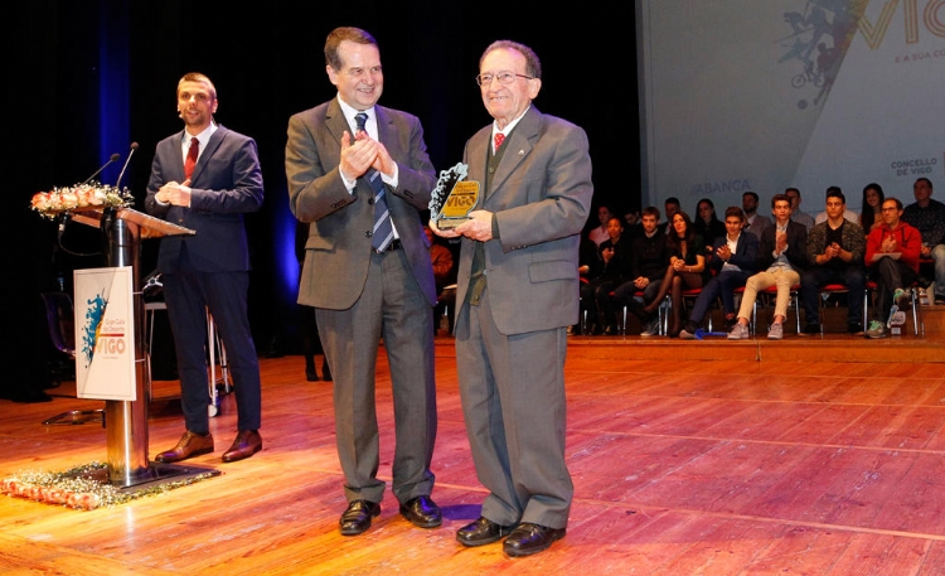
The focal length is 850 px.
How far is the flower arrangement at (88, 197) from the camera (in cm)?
318.9
